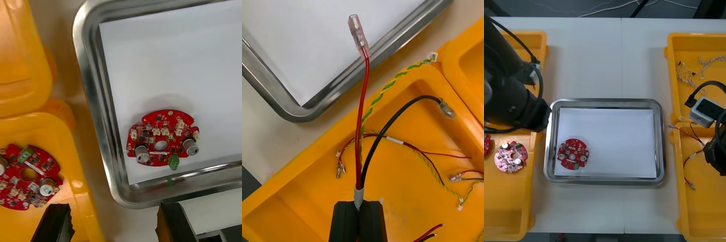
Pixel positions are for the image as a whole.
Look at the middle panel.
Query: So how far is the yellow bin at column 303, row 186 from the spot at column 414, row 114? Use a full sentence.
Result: The yellow bin at column 303, row 186 and the spot at column 414, row 114 are 0.196 m apart.
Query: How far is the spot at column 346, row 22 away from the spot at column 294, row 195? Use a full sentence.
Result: The direct distance between the spot at column 346, row 22 and the spot at column 294, row 195 works out to 0.261 m.
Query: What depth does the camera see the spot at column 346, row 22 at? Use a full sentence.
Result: The distance from the camera to the spot at column 346, row 22 comes out to 0.236 m.
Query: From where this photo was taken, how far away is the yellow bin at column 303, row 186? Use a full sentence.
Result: The distance between the lens and the yellow bin at column 303, row 186 is 0.306 m.
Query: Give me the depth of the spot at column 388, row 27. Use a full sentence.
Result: The z-distance from the camera to the spot at column 388, row 27 is 0.235 m.
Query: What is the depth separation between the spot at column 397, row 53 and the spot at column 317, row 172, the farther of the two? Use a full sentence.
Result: The depth of the spot at column 317, row 172 exceeds that of the spot at column 397, row 53 by 0.051 m.
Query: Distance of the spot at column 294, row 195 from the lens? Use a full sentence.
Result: From the look of it, the spot at column 294, row 195 is 0.312 m from the camera.
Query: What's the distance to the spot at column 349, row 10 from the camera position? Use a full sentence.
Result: The z-distance from the camera to the spot at column 349, row 10 is 0.232 m.
